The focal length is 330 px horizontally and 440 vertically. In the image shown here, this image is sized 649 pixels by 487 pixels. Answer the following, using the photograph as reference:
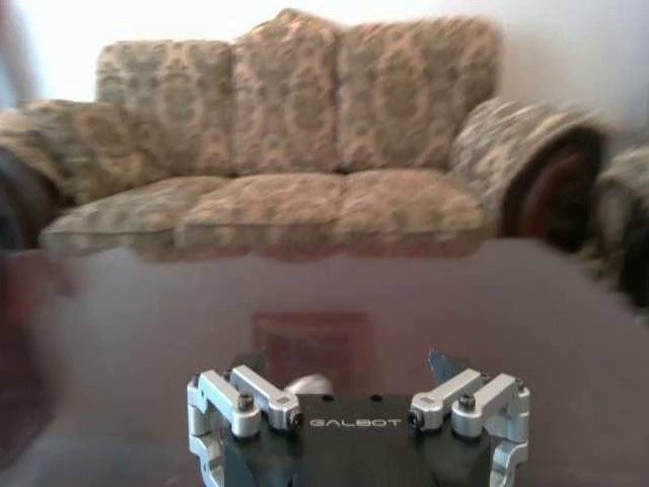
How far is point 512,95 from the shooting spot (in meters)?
1.776

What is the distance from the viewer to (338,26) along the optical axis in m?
1.792

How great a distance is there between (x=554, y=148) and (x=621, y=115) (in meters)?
1.286

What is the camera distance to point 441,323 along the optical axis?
0.483 m

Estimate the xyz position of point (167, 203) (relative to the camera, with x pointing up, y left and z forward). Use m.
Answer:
(0.130, 0.606, 1.259)

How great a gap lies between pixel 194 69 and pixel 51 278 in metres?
1.186

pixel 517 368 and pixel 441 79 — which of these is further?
pixel 441 79

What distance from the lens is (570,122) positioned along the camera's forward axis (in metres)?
0.956

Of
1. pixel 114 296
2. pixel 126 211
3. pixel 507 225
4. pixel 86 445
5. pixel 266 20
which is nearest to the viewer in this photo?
pixel 86 445

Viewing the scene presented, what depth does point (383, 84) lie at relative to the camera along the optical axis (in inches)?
60.47

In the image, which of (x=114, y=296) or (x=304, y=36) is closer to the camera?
(x=114, y=296)

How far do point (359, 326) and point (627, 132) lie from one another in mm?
2135

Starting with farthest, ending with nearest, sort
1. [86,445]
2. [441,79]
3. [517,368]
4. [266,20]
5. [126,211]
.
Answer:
1. [266,20]
2. [441,79]
3. [126,211]
4. [517,368]
5. [86,445]

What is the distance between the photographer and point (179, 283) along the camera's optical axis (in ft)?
2.069

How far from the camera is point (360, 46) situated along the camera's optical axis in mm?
1546

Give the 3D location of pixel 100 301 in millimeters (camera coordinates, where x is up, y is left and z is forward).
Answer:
(-72, 409, 595)

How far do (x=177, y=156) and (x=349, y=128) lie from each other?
87.6 cm

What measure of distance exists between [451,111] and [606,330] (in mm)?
1225

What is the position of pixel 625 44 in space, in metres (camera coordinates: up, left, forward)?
(0.799, -1.560, 1.710)

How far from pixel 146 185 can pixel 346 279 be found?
4.244 feet

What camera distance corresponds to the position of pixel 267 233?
1.102 meters

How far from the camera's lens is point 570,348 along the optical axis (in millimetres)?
422
